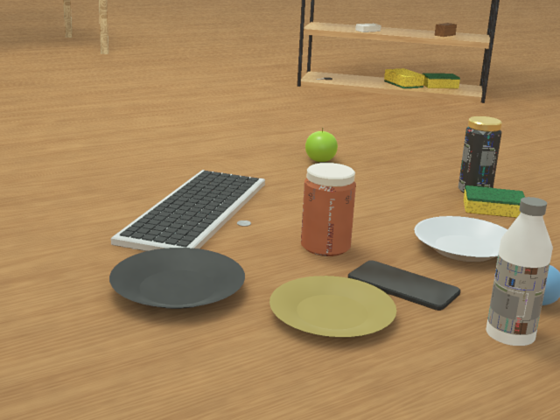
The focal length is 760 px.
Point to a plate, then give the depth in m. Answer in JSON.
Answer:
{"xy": [177, 277], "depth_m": 1.063}

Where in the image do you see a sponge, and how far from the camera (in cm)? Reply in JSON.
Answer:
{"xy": [493, 201], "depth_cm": 134.5}

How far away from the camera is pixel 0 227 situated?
1.210 metres

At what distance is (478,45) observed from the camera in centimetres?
215.4

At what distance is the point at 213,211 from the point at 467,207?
45.5cm

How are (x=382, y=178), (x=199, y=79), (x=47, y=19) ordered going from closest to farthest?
(x=382, y=178), (x=199, y=79), (x=47, y=19)

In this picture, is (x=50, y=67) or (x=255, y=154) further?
(x=50, y=67)

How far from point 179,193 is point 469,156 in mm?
543

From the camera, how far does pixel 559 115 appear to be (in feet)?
6.906

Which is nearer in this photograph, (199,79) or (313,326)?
(313,326)

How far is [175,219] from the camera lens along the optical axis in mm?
1229

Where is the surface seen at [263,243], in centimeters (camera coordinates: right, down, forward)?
(-2.5, 5.3, 119.6)

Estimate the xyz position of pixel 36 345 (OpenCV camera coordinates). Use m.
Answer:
(-0.286, 0.159, 0.892)

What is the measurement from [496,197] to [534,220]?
469 millimetres

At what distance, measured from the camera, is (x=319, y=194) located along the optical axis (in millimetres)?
1124

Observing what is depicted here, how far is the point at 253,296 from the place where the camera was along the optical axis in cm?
103.1

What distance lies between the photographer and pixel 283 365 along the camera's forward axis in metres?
0.876

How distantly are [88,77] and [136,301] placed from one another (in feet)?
4.853

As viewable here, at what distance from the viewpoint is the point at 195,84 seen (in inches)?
89.08
